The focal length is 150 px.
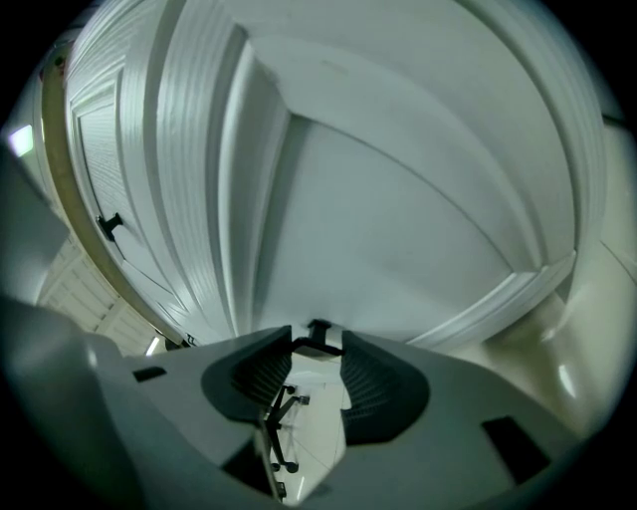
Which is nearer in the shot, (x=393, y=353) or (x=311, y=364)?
(x=393, y=353)

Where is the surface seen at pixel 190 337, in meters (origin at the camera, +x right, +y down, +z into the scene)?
(-0.378, 0.245, 0.326)

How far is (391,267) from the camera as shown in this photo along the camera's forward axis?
0.06 metres

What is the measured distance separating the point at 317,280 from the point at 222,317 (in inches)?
4.78

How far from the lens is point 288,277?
76 mm

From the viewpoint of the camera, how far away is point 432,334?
91 millimetres

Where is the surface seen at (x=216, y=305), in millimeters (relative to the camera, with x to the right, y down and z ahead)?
(-90, 45, 113)

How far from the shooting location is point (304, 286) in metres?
0.08

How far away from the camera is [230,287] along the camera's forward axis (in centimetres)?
8.4

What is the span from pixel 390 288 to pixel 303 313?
0.219 ft

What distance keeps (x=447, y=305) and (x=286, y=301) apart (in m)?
0.10

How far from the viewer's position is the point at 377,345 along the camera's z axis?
2.80 inches

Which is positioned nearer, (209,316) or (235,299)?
(235,299)

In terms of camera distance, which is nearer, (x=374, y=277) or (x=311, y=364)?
(x=374, y=277)

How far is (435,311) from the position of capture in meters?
0.08

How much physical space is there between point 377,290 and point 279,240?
5.3 cm

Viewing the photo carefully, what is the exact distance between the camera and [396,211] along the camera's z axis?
4.7 cm

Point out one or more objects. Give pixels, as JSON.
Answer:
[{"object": "small black knob", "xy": [319, 337]}]
